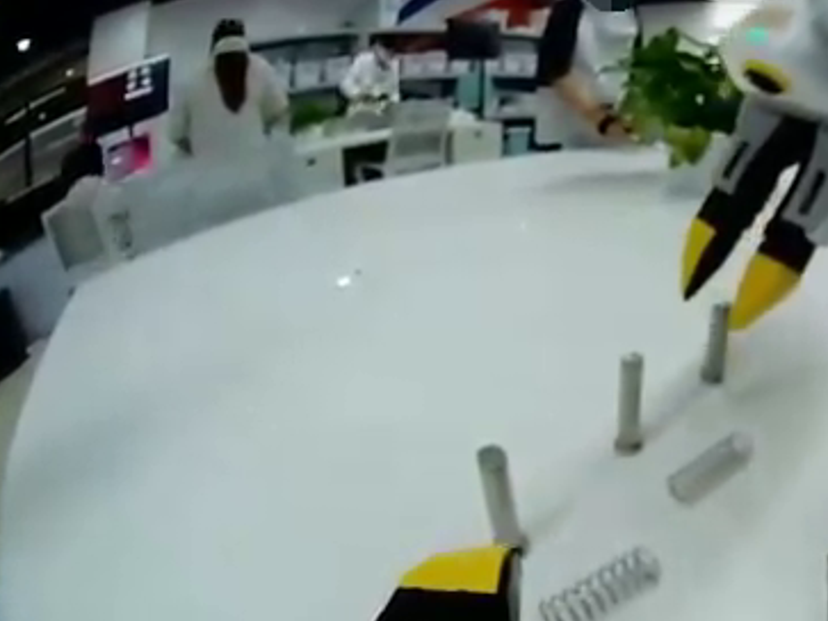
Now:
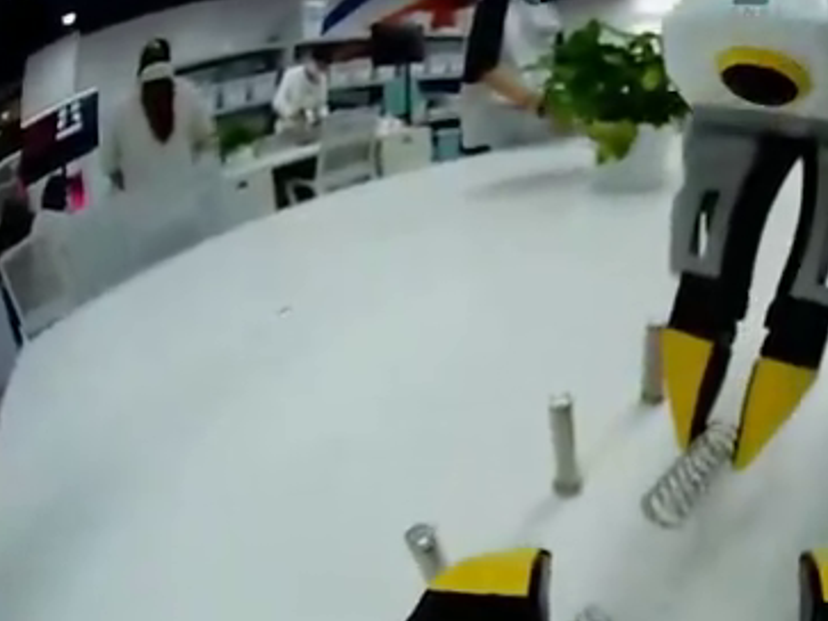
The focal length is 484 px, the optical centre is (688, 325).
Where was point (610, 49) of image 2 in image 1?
[687, 57]
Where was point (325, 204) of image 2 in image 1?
[395, 184]
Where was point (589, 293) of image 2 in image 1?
[656, 283]
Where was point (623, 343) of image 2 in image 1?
[684, 327]
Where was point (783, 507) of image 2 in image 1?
[827, 488]
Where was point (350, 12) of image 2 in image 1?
[426, 5]
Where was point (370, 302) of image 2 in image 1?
[442, 273]
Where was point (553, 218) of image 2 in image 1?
[623, 214]
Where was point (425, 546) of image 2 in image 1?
[494, 467]
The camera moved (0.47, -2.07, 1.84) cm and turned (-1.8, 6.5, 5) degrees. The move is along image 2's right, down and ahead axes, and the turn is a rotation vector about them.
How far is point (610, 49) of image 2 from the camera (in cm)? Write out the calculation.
In image 1: (687, 57)
Lens distortion: too large to triangulate
Depth ≈ 74.1 cm
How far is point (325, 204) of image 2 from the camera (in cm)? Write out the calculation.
In image 1: (395, 184)
Lens distortion: too large to triangulate
Depth ≈ 80.2 cm
